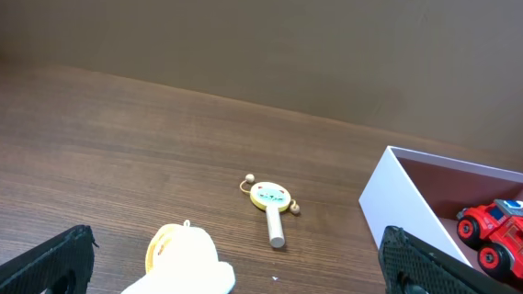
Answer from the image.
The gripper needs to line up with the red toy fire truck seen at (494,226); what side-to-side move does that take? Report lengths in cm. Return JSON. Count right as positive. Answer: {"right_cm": 29.1}
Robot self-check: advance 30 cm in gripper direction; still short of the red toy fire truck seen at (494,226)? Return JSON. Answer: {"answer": false}
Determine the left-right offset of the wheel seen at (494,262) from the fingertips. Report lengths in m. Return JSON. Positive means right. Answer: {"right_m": 0.278}
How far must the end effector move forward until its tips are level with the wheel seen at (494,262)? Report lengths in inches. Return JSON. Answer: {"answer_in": 6.3}
